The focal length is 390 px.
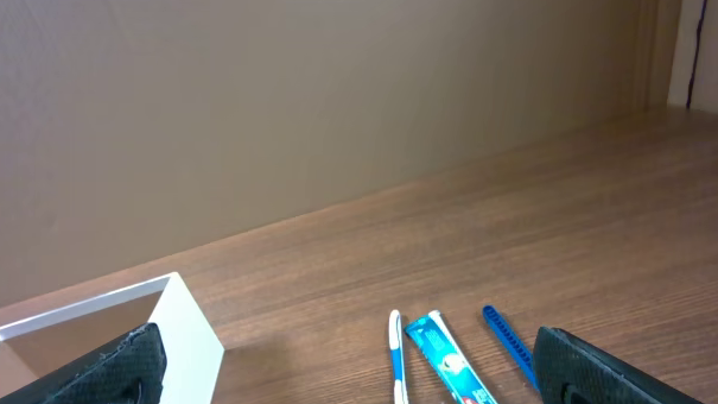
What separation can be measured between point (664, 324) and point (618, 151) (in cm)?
31.6

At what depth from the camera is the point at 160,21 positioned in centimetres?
50.0

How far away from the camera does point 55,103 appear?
0.53 metres

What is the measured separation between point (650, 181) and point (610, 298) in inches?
8.20

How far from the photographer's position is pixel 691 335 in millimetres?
263

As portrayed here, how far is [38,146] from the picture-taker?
0.55 metres

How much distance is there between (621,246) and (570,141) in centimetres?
27.5

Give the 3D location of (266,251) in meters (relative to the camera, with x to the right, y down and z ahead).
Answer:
(-0.133, 0.071, 0.554)

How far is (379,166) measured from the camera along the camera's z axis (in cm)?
61.5

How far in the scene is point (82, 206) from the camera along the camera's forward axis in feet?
1.95

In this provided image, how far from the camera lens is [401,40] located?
0.54m

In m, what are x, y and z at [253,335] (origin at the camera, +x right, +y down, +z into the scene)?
(-0.109, 0.138, 0.396)

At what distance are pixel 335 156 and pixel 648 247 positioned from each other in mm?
408

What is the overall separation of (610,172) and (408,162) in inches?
10.79

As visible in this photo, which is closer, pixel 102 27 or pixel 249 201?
pixel 102 27

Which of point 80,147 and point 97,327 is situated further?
point 80,147

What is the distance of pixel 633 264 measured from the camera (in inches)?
13.15

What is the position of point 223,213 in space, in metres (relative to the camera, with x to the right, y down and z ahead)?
(-0.219, 0.018, 0.622)

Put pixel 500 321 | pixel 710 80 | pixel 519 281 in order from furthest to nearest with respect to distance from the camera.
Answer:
pixel 710 80
pixel 519 281
pixel 500 321

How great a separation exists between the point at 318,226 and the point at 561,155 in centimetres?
37.0

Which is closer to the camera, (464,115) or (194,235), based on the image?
(464,115)

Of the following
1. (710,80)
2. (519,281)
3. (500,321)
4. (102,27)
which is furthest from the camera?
(710,80)

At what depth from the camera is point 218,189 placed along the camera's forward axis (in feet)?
1.98
